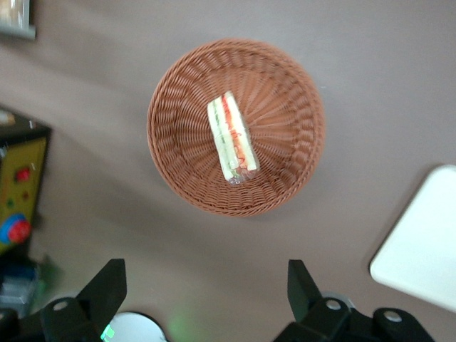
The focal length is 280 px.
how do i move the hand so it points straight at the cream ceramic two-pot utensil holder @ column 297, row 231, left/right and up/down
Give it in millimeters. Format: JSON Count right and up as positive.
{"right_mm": null, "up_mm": null}
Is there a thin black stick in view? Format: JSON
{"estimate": false}
